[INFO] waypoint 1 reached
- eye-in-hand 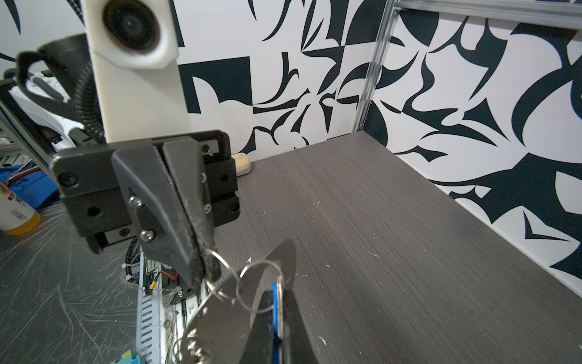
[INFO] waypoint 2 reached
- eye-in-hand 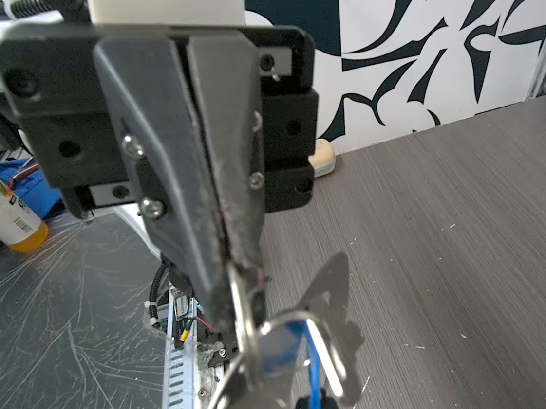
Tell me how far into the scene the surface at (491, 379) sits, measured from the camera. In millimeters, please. 341
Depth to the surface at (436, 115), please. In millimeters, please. 741
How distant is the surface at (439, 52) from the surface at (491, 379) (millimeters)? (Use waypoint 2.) 582
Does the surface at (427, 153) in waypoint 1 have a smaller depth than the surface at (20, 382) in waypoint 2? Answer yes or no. no
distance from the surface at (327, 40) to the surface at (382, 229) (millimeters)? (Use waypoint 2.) 341
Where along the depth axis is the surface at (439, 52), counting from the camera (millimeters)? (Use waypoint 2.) 651
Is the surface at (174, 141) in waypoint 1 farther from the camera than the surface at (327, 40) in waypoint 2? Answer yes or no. no
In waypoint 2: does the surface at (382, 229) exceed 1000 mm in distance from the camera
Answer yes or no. no
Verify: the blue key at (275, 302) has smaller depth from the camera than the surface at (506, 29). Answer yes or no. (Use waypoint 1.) yes
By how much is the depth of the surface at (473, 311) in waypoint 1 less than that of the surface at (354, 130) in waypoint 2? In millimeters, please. 337
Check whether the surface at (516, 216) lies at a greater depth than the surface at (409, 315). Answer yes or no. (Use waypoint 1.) yes
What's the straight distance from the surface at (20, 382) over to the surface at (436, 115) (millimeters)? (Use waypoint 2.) 885
